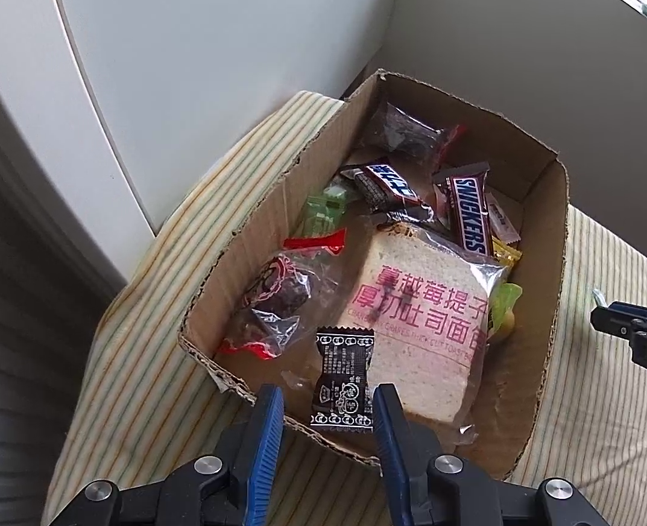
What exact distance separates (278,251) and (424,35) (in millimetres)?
609

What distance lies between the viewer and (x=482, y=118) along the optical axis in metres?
0.265

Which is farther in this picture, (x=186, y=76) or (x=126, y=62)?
(x=186, y=76)

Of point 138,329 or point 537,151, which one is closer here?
point 138,329

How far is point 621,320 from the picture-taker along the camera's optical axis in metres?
0.199

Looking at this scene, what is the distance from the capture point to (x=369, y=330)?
174 mm

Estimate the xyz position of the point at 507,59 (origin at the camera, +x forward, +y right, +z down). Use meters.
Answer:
(0.552, 0.335, -0.385)

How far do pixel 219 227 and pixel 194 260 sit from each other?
0.030 metres

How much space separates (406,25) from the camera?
0.592 meters

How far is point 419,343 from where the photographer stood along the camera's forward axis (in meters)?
0.174

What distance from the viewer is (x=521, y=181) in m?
0.278

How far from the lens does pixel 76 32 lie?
10.2 cm

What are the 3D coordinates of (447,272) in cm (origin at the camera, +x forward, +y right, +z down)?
(19.3, 6.7, 0.5)

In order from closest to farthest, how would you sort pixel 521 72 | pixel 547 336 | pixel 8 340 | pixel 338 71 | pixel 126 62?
pixel 126 62 → pixel 547 336 → pixel 8 340 → pixel 338 71 → pixel 521 72

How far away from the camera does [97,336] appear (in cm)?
19.8

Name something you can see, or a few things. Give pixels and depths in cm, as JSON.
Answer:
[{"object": "open cardboard box", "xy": [551, 283], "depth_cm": 18.4}, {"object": "bagged bread slice", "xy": [424, 321], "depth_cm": 17.9}, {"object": "black candy packet", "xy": [344, 374], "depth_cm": 16.0}]

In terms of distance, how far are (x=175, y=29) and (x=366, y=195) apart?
156 millimetres

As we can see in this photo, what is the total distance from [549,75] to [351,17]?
398 millimetres
